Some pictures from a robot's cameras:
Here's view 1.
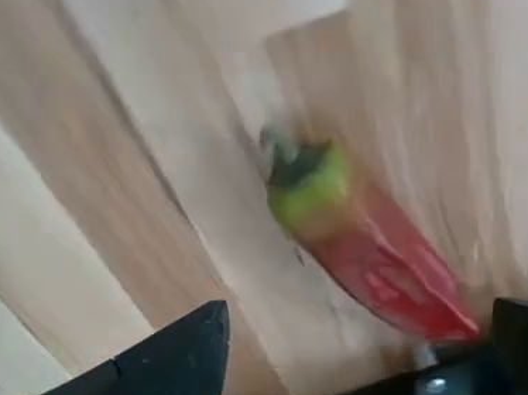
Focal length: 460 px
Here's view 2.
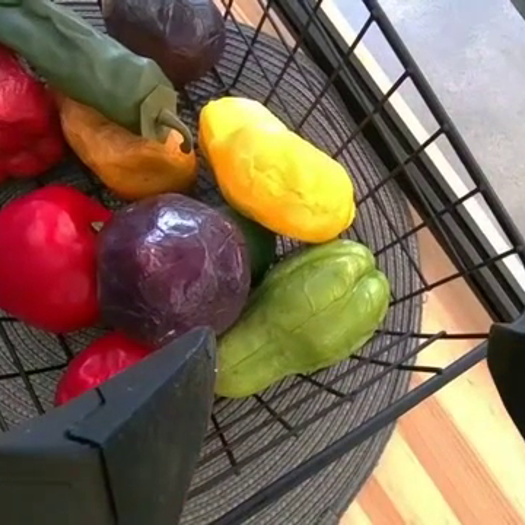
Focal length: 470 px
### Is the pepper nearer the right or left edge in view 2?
Left

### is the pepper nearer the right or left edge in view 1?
Right

